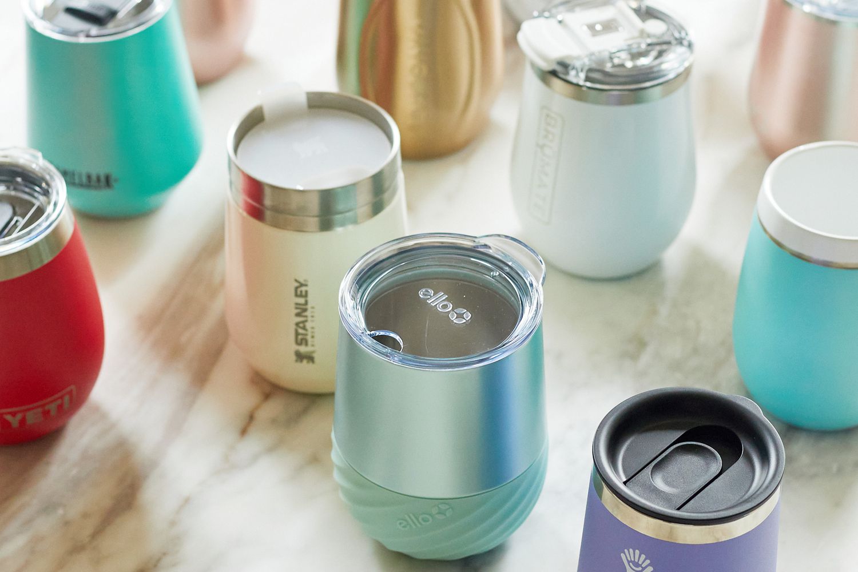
depth to the stemless wine tumbler located at (x=442, y=393)	25.6 inches
the stemless wine tumbler located at (x=442, y=393) length	5.3 inches
the ribbed silicone grip camera depth	27.0 inches
true width of the stemless wine tumbler located at (x=442, y=393)	3.4 inches
the white tumbler located at (x=305, y=224) width, estimated	3.3 inches
